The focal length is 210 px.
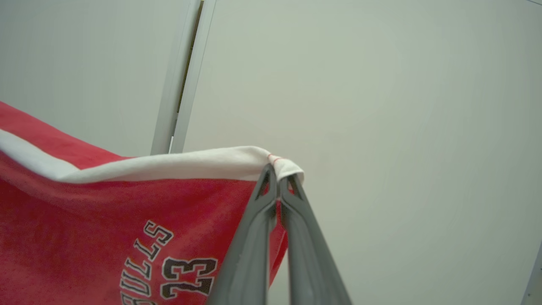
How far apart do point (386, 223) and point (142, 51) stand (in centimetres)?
75.0

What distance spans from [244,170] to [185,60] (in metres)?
0.509

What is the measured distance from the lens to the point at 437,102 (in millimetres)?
498

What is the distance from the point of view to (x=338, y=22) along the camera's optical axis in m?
0.498

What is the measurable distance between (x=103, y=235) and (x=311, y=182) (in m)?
0.434

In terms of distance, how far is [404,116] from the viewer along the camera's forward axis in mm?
502

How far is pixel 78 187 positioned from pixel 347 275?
0.575m

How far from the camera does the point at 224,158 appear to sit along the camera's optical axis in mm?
116

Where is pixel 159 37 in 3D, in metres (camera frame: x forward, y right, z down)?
(0.518, -0.282, -0.290)

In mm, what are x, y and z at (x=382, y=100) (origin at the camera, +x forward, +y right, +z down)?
(502, 271, -124)

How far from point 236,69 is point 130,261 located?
0.468 metres

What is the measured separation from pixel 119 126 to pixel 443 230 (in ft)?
2.834

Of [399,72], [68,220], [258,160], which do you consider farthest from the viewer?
[399,72]

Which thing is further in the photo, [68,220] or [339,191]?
[339,191]

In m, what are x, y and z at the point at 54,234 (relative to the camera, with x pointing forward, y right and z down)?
(0.138, -0.151, 0.058)

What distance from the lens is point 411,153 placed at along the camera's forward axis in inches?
19.91

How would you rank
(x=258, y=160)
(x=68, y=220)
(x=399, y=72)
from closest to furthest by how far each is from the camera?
(x=258, y=160) → (x=68, y=220) → (x=399, y=72)

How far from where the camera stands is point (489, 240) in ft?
1.674

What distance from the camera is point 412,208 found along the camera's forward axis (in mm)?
510

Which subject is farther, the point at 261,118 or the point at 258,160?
the point at 261,118

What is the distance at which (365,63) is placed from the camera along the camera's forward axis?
0.499 metres

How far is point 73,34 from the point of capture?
1.711ft
